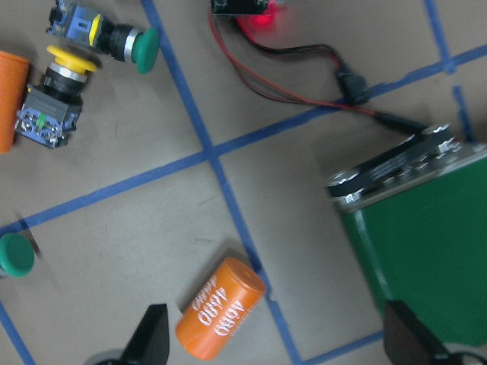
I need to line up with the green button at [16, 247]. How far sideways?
From here, 8.5 inches to the left.
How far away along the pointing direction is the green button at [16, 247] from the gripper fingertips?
5.8 inches in the pointing direction.
